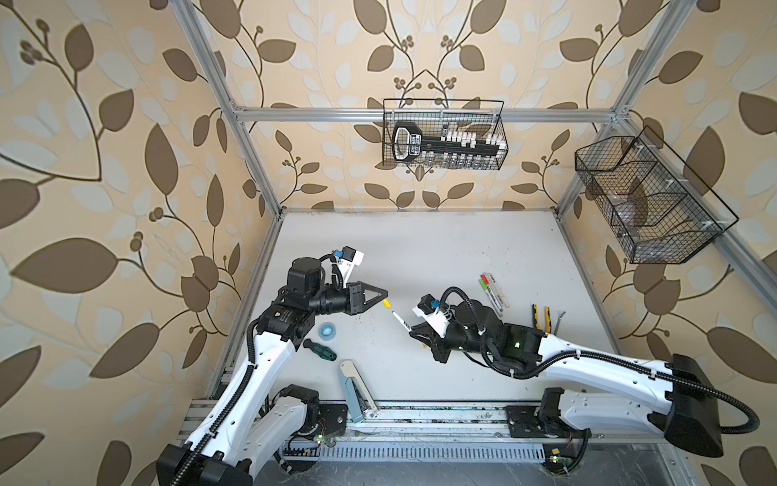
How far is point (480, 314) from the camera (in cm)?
54.6
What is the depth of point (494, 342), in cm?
55.0
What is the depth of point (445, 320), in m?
0.632
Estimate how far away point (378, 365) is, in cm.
86.1
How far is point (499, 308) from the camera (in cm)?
95.8
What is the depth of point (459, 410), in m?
0.772
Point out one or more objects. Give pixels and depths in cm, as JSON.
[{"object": "blue white stapler", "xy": [362, 406], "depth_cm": 75.1}, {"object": "green black screwdriver", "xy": [325, 352], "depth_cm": 84.7}, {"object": "blue tape roll", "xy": [327, 331], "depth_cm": 91.1}]
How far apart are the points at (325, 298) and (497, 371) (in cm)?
36.3
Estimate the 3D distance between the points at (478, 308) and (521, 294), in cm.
49.4
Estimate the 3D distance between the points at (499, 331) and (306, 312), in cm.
37.0
